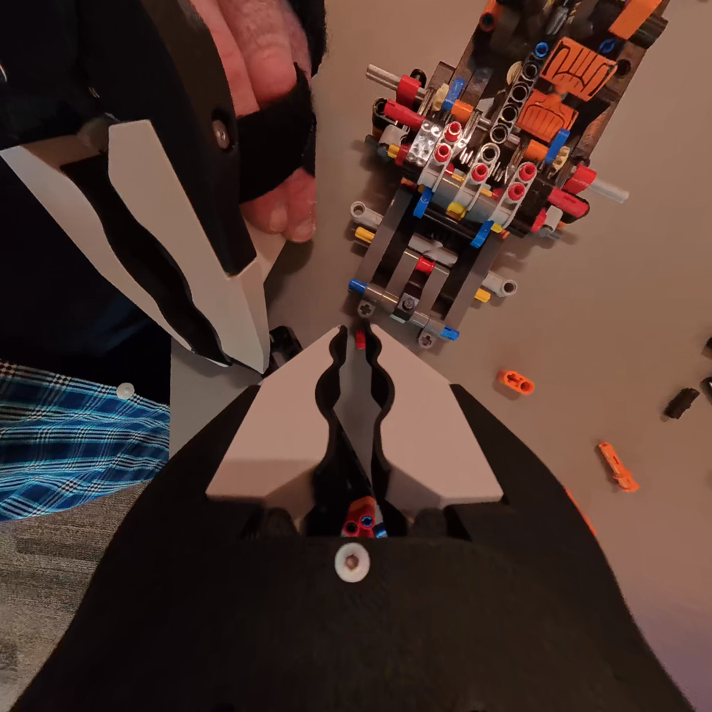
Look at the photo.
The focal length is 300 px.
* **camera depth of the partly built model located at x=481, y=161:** 4.5 inches
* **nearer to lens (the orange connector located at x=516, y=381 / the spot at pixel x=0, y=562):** the orange connector located at x=516, y=381
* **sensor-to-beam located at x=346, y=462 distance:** 6.2 inches
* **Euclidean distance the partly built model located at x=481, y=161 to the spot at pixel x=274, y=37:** 3.1 inches
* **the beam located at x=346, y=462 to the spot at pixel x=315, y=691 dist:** 4.7 inches
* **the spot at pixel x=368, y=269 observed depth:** 5.6 inches
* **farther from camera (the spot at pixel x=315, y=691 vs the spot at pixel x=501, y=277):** the spot at pixel x=501, y=277
